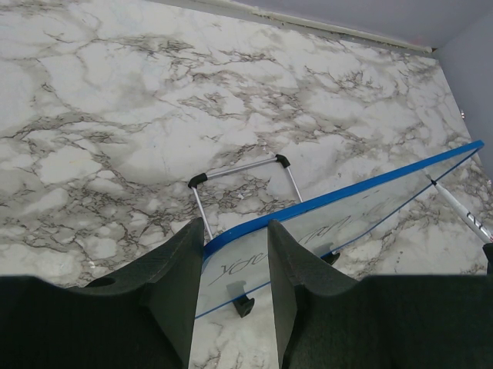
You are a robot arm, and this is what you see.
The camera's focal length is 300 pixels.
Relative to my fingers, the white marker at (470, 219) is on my right.
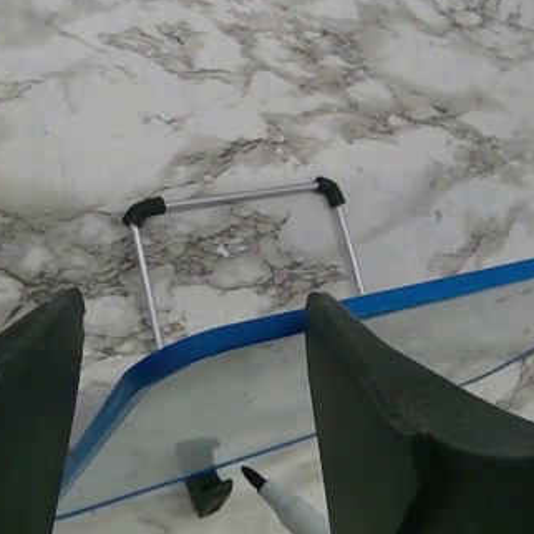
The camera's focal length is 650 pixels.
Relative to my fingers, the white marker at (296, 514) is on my right.
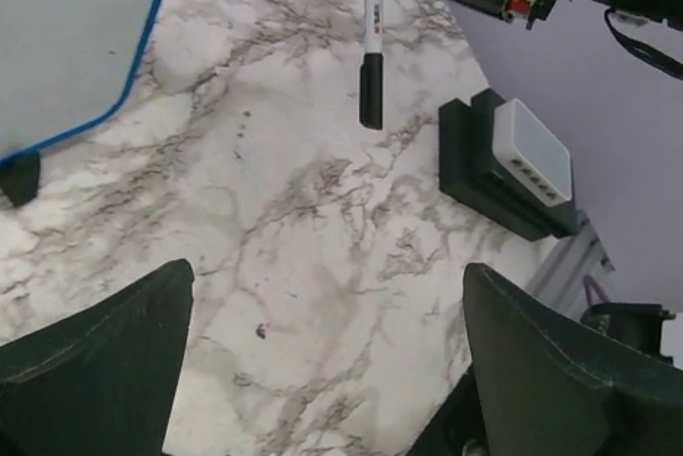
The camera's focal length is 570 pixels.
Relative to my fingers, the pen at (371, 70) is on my right.
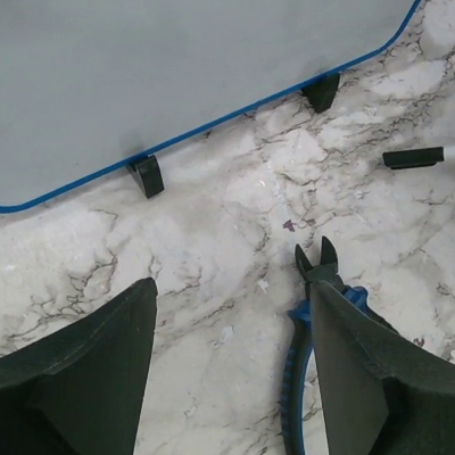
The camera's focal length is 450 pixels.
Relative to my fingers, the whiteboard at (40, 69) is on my left.
